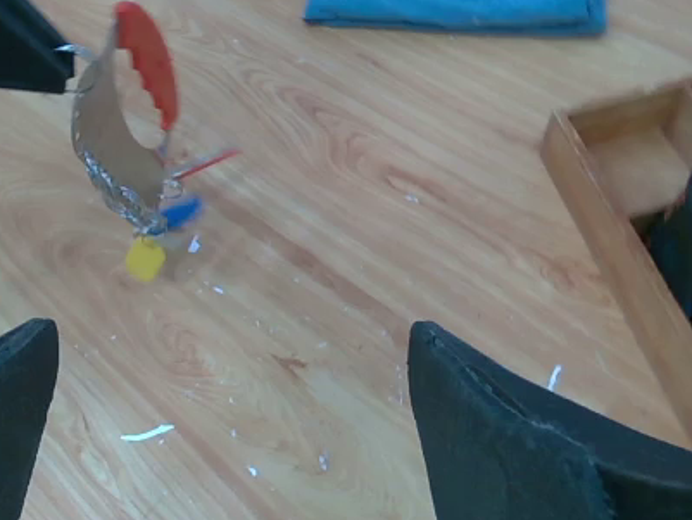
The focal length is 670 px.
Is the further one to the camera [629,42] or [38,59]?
[629,42]

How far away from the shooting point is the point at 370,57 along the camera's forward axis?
56.0 centimetres

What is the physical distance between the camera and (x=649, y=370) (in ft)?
1.399

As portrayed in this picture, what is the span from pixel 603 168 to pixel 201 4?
0.373 meters

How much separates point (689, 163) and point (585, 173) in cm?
9.2

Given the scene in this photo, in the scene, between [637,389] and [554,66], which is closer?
[637,389]

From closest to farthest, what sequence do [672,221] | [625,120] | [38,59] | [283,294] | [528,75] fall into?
[38,59]
[672,221]
[283,294]
[625,120]
[528,75]

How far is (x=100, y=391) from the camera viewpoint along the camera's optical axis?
427 millimetres

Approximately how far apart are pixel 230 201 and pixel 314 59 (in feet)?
0.503

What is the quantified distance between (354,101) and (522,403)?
0.461 m

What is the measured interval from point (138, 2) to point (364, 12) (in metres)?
0.219

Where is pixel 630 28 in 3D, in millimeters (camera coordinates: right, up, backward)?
(224, 185, -561)

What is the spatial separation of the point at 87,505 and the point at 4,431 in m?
0.325

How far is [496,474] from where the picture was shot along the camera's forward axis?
95 mm

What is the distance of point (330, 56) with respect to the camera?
22.19 inches

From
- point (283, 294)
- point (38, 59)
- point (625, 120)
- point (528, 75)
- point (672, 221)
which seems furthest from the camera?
point (528, 75)

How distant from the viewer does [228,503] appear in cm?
39.2

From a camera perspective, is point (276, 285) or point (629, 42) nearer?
point (276, 285)

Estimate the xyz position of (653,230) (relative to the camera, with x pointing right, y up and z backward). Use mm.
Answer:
(180, 18, -422)

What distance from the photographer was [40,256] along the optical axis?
478 millimetres

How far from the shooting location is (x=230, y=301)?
17.96 inches

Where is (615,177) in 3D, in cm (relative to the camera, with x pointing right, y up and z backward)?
(18.4, 5.8, -48.9)

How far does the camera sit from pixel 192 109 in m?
0.542
